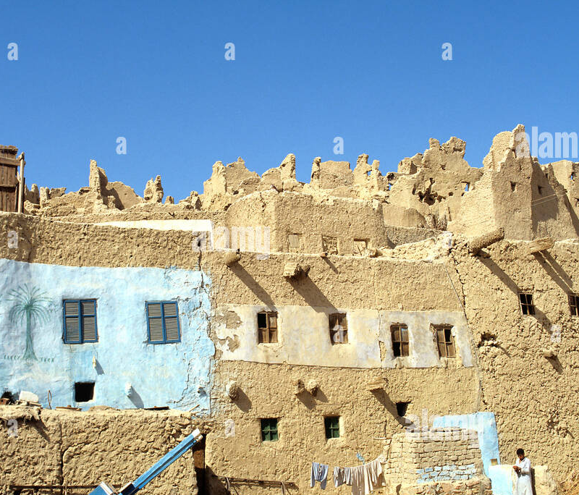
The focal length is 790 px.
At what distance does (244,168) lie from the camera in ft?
135

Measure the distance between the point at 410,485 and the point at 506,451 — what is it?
483 centimetres

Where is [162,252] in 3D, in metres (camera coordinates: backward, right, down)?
(-20.04, -3.23, 0.12)

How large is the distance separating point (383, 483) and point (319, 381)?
3041mm

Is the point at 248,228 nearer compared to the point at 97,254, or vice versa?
the point at 97,254

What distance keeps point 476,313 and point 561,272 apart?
143 inches

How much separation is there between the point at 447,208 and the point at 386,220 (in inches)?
175

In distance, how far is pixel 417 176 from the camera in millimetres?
39073

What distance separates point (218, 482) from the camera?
18532 millimetres

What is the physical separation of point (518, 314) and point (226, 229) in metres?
10.0

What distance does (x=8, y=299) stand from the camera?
18.1m

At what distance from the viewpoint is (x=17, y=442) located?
13295mm

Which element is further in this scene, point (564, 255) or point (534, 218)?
point (534, 218)

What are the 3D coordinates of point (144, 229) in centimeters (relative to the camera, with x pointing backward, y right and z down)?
(-2006, -370, -45)

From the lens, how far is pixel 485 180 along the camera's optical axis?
35661 mm

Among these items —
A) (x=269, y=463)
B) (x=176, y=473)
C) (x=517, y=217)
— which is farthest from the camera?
(x=517, y=217)

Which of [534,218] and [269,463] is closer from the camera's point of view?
[269,463]

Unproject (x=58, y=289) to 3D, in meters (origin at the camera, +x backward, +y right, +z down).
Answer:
(-18.76, -5.56, 1.00)

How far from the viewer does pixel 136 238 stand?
1985cm

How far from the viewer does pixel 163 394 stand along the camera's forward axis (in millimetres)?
18967

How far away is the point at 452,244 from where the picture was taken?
23.8 meters

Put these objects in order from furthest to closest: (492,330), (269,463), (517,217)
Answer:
(517,217) > (492,330) > (269,463)

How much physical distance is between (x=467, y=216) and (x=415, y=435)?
1859 centimetres
